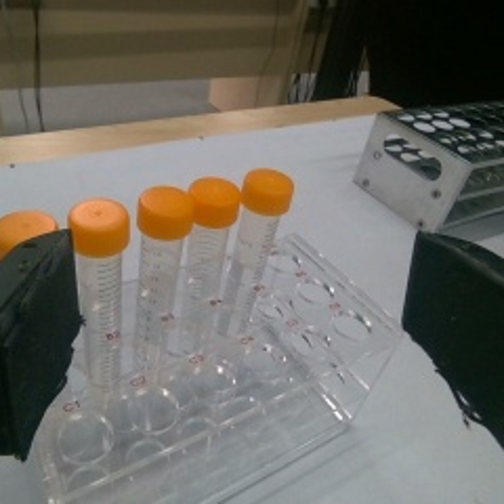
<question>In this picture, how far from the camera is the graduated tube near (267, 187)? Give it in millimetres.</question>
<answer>183 millimetres</answer>
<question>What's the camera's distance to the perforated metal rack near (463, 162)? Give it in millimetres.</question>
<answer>352 millimetres</answer>
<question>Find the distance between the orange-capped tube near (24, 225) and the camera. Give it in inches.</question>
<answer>5.4 inches</answer>
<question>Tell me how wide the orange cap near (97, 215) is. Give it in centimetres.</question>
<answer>1.9 centimetres</answer>
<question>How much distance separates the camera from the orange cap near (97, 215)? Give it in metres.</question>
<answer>0.152 metres</answer>
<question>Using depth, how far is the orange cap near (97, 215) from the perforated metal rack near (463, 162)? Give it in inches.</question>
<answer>12.5 inches</answer>
